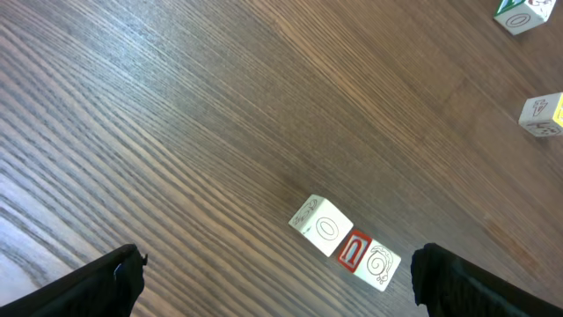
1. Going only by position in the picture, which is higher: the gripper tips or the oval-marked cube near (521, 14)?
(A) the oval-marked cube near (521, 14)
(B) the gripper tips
A
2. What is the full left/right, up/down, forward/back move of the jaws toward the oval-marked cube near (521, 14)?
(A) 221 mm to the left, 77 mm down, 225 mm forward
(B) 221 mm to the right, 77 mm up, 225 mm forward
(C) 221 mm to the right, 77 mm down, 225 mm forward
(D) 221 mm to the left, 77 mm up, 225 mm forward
B
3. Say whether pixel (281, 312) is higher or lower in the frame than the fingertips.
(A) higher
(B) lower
B
